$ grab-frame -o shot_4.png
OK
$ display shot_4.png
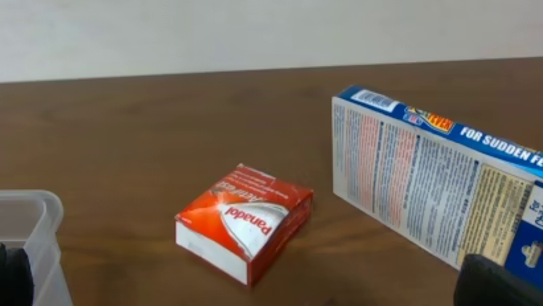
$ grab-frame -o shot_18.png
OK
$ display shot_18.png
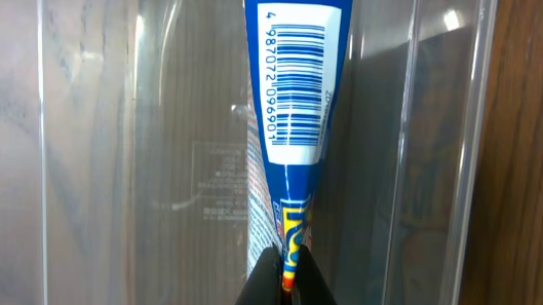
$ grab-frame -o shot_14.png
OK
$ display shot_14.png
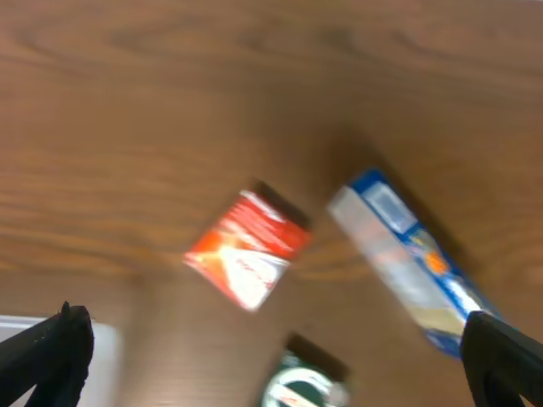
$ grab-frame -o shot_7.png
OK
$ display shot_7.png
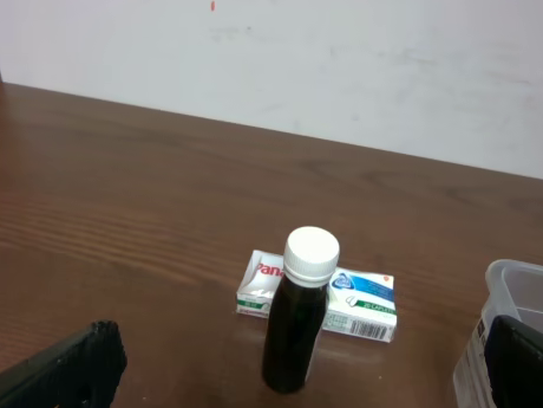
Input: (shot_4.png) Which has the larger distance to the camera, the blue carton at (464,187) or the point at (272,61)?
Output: The point at (272,61).
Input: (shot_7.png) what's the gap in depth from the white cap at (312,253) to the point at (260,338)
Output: 0.084 m.
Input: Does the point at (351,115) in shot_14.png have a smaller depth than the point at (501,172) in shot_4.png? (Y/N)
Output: N.
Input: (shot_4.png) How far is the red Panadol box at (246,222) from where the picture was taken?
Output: 0.303 m.
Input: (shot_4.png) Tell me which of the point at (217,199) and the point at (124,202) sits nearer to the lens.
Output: The point at (217,199).
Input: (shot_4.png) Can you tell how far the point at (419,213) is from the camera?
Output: 0.315 m.
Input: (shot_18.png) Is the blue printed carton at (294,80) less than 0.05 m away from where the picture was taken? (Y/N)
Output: N.
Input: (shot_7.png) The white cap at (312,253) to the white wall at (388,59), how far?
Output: 0.428 m.
